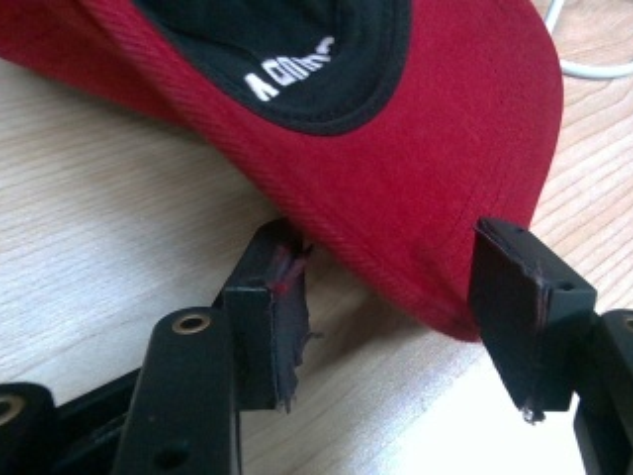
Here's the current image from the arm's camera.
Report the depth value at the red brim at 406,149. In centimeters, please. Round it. Around 16 cm
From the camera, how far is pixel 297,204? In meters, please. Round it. Around 0.09 m
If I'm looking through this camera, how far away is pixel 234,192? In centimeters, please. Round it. Around 15 cm
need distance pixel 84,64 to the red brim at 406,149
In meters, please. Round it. Around 0.11 m
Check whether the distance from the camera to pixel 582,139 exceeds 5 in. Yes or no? Yes
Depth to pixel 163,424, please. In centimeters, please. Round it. Around 5 cm
